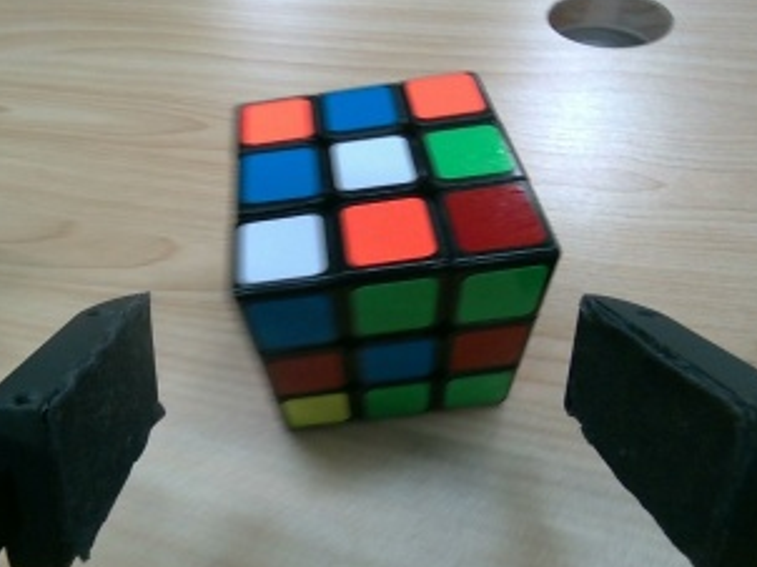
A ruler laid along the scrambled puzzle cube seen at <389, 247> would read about 3.0 inches.
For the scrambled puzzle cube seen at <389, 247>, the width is 2.1 inches.
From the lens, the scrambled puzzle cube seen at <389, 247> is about 3.6 inches away.
